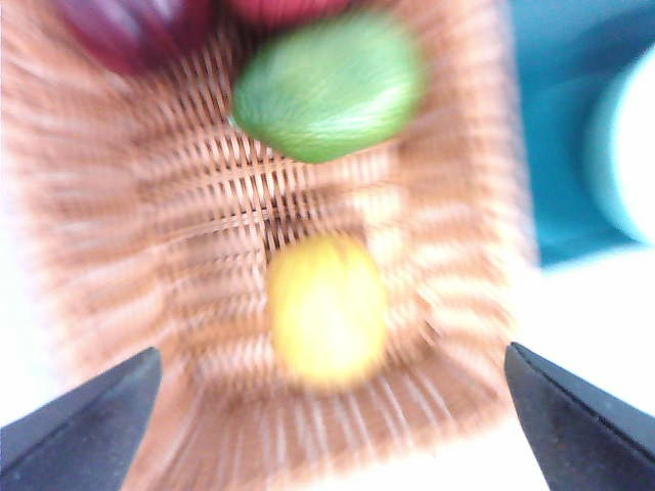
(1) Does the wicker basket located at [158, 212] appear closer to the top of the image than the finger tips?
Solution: Yes.
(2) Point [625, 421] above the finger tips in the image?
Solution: No.
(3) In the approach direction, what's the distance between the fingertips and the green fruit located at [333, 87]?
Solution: Around 11.4 cm to go.
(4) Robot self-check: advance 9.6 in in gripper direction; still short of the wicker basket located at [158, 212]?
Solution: No
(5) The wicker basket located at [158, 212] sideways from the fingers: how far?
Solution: Just about 9.6 cm to the left.
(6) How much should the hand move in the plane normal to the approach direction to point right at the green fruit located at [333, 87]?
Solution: Move 0.2 cm to the left and 6.5 cm up.
